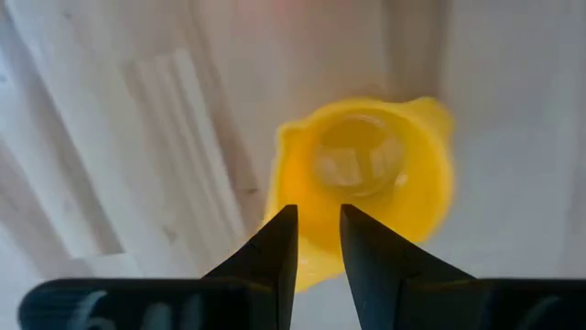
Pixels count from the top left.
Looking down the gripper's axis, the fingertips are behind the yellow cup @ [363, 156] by 50 millimeters.
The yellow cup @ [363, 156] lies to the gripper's right.
